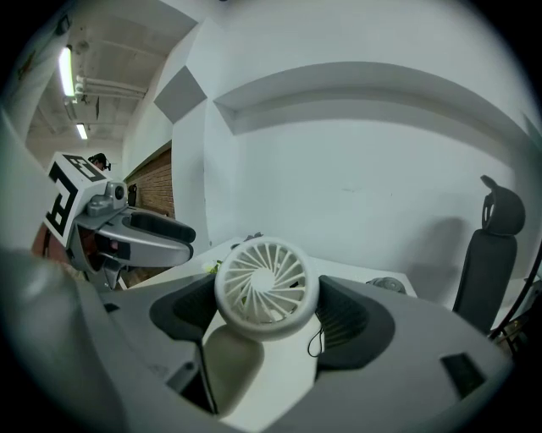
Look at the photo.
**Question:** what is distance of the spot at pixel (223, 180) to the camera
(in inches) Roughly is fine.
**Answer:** about 26 in

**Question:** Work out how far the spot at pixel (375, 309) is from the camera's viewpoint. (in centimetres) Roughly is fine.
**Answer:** about 3 cm

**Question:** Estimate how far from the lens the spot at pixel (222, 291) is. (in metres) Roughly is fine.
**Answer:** about 0.06 m

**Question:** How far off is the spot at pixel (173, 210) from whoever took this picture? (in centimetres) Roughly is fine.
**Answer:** about 122 cm

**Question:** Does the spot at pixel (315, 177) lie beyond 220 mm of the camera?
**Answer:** yes

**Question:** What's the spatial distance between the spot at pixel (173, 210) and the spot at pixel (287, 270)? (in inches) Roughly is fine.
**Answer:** about 63 in

